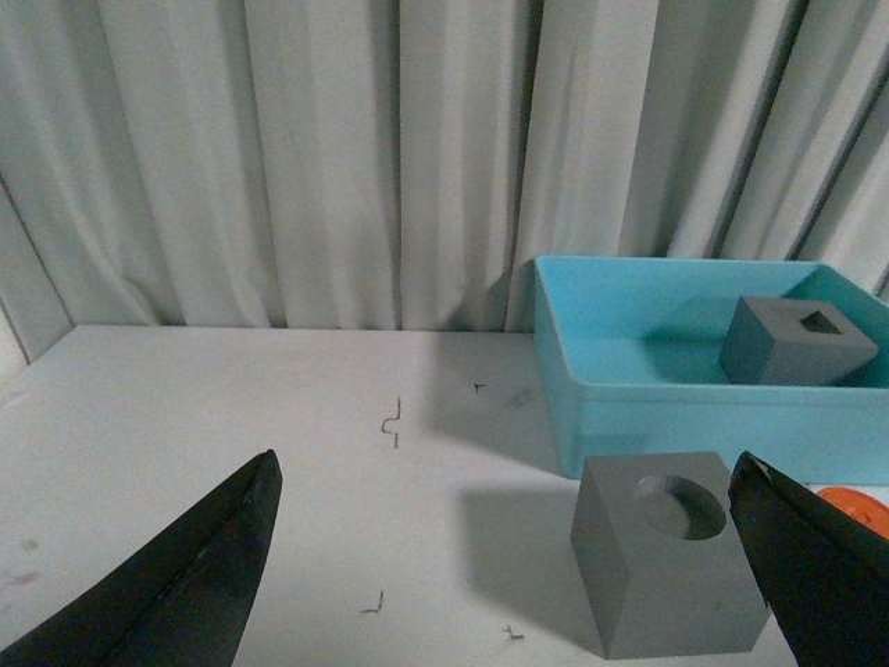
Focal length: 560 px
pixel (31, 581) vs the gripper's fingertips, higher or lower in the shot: Lower
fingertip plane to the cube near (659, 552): 4.9 inches
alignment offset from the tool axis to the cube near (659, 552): Right: 4.2 inches; down: 7.0 inches
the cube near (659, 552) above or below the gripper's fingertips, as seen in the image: Below
